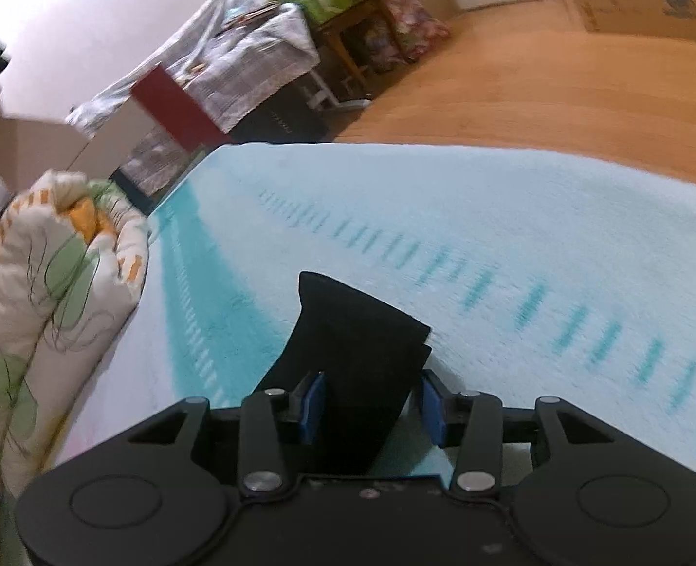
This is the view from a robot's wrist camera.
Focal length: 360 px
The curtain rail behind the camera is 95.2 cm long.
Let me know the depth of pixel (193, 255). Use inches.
~18.4 inches.

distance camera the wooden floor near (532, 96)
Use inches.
~34.5 inches.

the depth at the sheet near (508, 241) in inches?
~7.2 inches.

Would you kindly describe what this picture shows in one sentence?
A black gripper is at a piece of dark fabric on a pale blue and white cloth surface, with a bundled patterned quilt, a covered table and a wooden floor beyond.

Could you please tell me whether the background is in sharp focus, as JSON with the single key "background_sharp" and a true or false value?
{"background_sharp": false}

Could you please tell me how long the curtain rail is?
95.2 cm

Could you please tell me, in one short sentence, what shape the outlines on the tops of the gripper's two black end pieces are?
The outlines are oval.

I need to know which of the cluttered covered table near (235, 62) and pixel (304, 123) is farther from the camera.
Pixel (304, 123).

